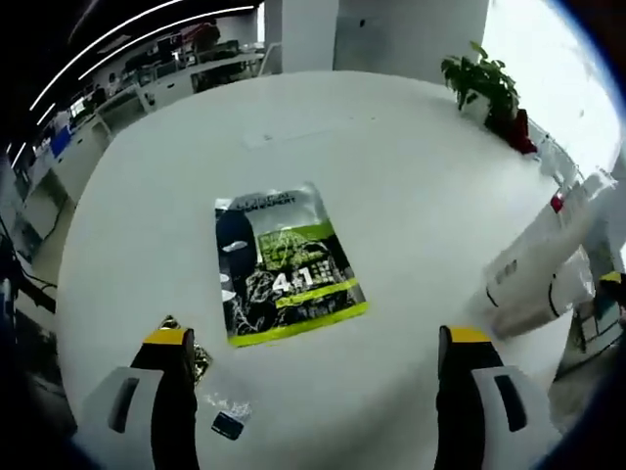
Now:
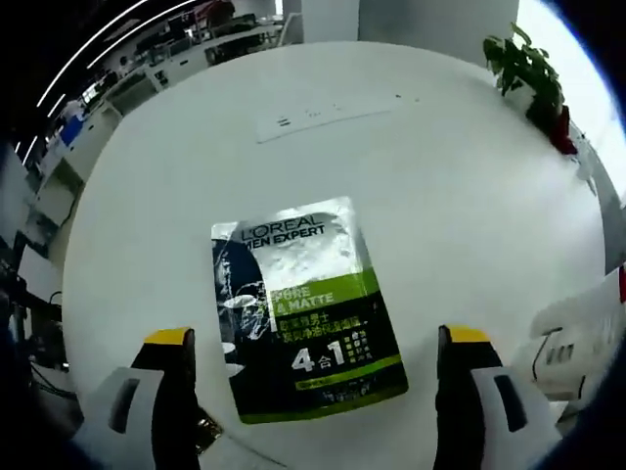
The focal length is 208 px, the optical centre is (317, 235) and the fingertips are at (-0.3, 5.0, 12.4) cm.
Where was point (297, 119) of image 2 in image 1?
[279, 135]
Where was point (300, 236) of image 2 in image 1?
[279, 203]
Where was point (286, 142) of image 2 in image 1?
[269, 150]
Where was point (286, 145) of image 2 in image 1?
[269, 153]
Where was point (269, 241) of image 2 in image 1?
[257, 208]
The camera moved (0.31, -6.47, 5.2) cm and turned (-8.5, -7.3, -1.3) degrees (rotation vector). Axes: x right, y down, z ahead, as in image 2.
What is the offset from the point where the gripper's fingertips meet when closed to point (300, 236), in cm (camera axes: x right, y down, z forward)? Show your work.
In image 1: (279, 203)
Lens distortion: small
Without the rotation = (279, 203) rotated by (8.5, 7.3, 1.3) degrees = (306, 171)
Shift in y = 171 - 236 = -65 px
Pixels from centre = 171 - 235 = -64 px
Depth = (focal length * move down - pixels from centre * move ahead) / shift = (208 * (-6.47) - (-64) * 5.2) / (-65) = (-1345.76 - (-332.8)) / (-65) = -1012.96 / (-65) = 15.6 cm
Right of the camera = (x - centre x) * depth / focal length = (300 - 317) * 15.6 / 208 = -1.3 cm
Down from the camera = (y - centre y) * depth / focal length = (236 - 235) * 15.6 / 208 = 0.1 cm
From the fingertips = (right, down, depth) - fingertips = (-1.3, 0.1, 15.6) - (-0.3, 5.0, 12.4) = (-1.0, -4.9, 3.2) cm
Between the fingers? no
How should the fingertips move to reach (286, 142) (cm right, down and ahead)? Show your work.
In image 1: (269, 150)
Lens distortion: too large to triangulate
Depth ≈ 21.6 cm
Right of the camera ≈ -3.5 cm
Down from the camera ≈ -10.4 cm
From the fingertips = (right, down, depth) - fingertips = (-3.5, -10.4, 21.6) - (-0.3, 5.0, 12.4) = (-3.2, -15.4, 9.2) cm
Between the fingers? no
